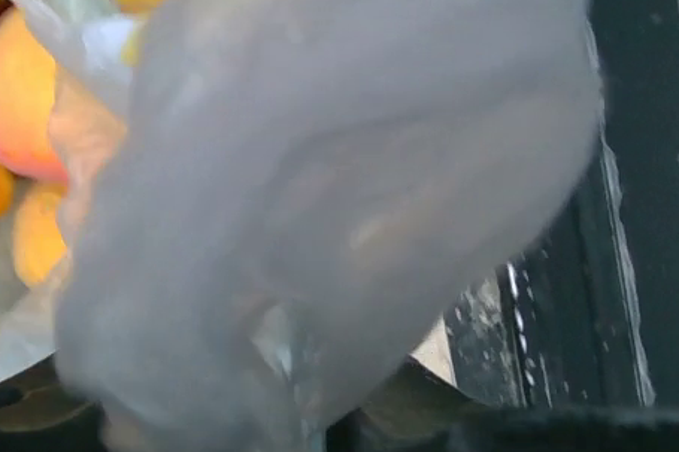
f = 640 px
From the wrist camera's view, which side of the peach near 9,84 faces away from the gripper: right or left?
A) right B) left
B

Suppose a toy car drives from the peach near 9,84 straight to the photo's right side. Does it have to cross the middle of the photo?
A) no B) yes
B

